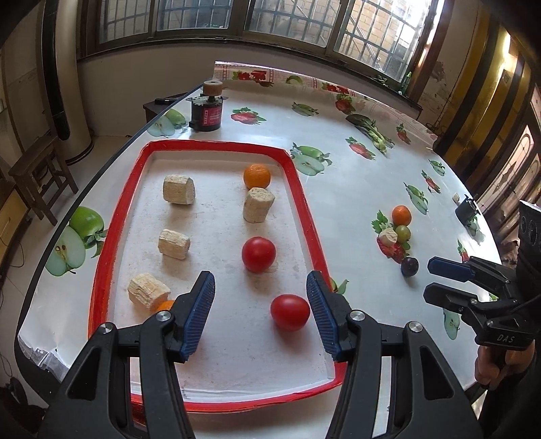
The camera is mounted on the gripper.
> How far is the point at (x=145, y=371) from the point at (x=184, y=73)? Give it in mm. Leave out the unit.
1573
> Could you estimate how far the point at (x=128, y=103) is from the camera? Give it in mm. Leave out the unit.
1245
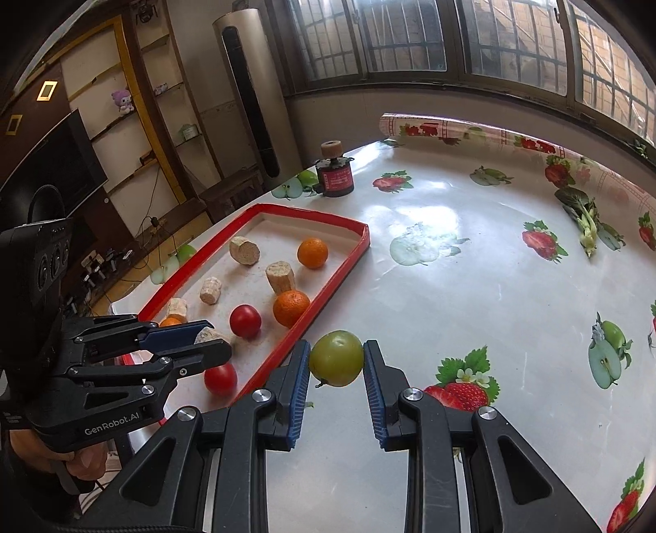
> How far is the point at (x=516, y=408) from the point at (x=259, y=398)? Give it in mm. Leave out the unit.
196
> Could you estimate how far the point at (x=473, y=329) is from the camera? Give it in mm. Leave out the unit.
203
